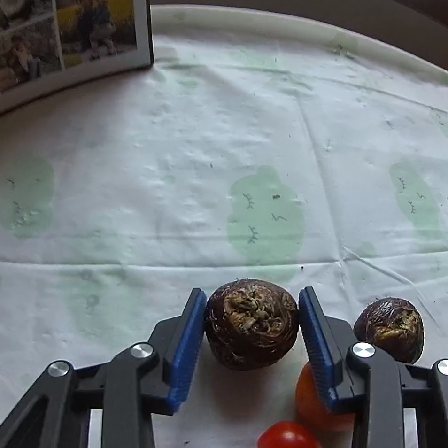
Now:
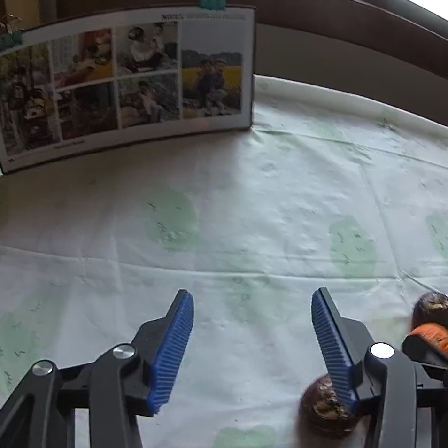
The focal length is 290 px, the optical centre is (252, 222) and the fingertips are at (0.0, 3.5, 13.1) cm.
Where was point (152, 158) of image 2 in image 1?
[28, 121]
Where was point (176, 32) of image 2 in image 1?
out of view
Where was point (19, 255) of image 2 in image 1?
out of view
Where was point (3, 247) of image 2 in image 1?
out of view
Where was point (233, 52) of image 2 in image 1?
out of view
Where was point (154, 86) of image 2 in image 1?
[28, 38]
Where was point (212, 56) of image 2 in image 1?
out of view
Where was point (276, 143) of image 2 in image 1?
[180, 79]
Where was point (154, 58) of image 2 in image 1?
[26, 7]
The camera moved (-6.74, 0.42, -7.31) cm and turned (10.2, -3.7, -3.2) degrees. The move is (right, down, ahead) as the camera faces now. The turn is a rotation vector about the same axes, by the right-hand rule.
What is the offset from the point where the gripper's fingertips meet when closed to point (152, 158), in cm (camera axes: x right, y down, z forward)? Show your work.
Same point in image 1: (28, 121)
Lens distortion: too large to triangulate
Estimated depth: about 26.8 cm
Right of the camera: about -9.8 cm
Down from the camera: about -6.3 cm
From the fingertips = (right, down, depth) - fingertips = (-9.8, -6.3, 26.8) - (0.0, 3.5, 13.1) = (-9.8, -9.8, 13.7) cm
Between the fingers? no
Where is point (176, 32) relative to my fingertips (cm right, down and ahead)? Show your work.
Same point in image 1: out of view, so can't triangulate
Estimated depth: about 23.2 cm
Right of the camera: about -7.5 cm
Down from the camera: about -18.6 cm
From the fingertips = (right, down, depth) - fingertips = (-7.5, -18.6, 23.2) - (0.0, 3.5, 13.1) = (-7.5, -22.1, 10.1) cm
Between the fingers? no
